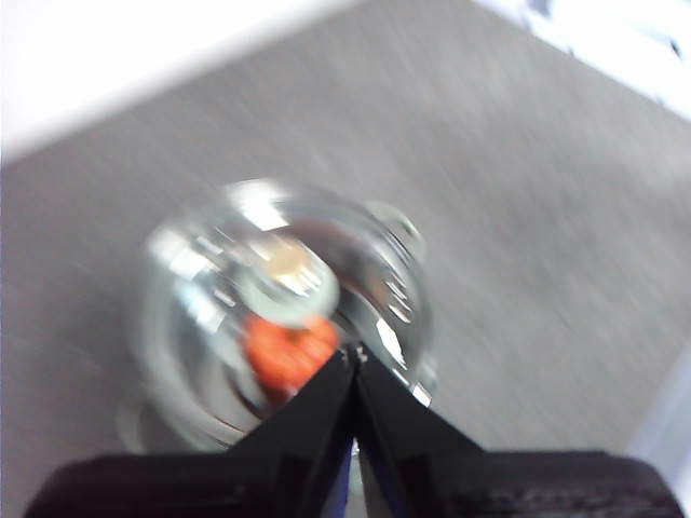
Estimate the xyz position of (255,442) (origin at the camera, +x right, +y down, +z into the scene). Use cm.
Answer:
(-1.6, 3.0, 8.1)

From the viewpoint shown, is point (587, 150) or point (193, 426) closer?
point (193, 426)

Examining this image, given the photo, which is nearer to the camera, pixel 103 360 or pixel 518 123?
pixel 103 360

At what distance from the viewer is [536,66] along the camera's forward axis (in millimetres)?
838

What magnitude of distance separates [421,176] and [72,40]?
1.621 ft

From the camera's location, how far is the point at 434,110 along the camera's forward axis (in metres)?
0.758

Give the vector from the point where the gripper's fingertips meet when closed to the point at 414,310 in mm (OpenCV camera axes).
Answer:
(50, 15, 272)

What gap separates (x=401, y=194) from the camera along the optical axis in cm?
65.8

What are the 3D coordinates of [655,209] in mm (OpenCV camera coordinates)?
(416, -68, 678)

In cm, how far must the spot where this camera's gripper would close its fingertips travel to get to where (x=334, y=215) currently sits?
32.5

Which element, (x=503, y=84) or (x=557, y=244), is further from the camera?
(x=503, y=84)

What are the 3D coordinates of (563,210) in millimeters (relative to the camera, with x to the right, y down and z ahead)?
(283, -66, 664)

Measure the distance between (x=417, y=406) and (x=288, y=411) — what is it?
0.080 ft

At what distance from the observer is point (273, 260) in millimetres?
349

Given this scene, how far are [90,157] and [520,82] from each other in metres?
0.661

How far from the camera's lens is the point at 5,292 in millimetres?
542

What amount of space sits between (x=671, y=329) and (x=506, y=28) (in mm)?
600

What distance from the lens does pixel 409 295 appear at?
1.355 feet

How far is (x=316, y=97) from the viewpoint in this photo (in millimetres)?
749

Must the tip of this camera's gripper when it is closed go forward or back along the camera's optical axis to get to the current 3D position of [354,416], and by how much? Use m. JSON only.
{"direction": "back", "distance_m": 0.019}

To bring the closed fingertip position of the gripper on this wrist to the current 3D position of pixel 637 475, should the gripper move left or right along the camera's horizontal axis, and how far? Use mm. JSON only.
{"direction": "right", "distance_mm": 31}

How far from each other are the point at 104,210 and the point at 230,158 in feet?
0.559

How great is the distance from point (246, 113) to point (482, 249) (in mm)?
387

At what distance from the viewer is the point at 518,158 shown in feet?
2.345

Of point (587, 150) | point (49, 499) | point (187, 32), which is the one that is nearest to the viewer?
point (49, 499)

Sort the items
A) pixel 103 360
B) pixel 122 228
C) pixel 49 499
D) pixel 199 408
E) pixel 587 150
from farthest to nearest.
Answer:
pixel 587 150 → pixel 122 228 → pixel 103 360 → pixel 199 408 → pixel 49 499

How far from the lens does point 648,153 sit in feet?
2.425
